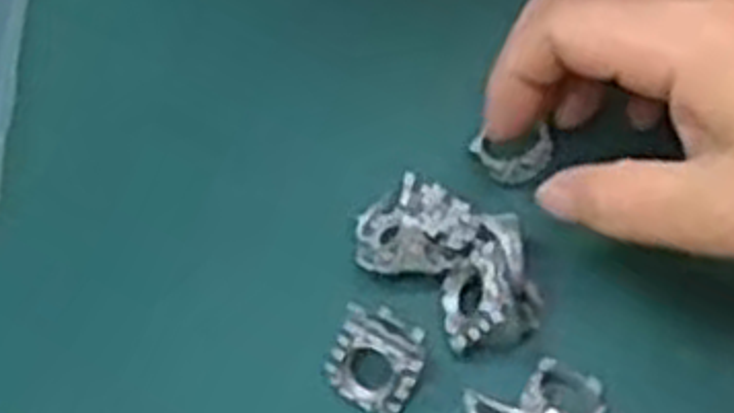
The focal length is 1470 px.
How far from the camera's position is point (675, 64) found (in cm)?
37.5

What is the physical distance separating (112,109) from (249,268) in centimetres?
6.9

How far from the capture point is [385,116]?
19.34 inches

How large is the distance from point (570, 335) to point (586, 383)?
14 millimetres

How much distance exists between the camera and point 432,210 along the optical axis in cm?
42.5

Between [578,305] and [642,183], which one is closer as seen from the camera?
[642,183]

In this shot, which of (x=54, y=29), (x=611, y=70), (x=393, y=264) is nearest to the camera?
(x=611, y=70)

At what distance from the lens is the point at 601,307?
44.0 cm

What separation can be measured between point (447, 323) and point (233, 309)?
84mm

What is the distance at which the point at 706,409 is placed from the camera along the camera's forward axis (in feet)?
1.412

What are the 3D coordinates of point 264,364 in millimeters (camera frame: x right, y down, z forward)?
(-34, 52, 480)

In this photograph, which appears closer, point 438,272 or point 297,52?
point 438,272

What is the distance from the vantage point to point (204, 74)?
0.485 metres

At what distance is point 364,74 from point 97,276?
0.110m

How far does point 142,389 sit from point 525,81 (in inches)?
6.39

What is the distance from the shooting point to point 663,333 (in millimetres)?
439

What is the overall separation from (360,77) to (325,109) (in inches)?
0.62

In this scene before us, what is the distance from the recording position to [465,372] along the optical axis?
433 millimetres

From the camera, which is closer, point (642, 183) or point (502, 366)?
point (642, 183)

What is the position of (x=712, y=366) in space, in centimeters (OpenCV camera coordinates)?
(10.1, 4.7, 43.6)

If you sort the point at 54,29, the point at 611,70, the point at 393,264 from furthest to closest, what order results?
the point at 54,29, the point at 393,264, the point at 611,70

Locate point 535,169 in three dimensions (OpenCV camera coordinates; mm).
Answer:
(50, -11, 443)

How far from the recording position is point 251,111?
487mm
